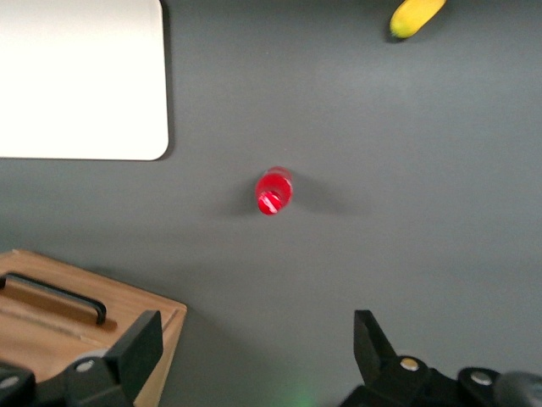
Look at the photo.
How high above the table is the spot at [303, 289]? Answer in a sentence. Its height is 0 mm.
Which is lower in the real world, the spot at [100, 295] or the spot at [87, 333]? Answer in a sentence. It's the spot at [100, 295].
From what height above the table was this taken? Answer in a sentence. It's 549 mm up.
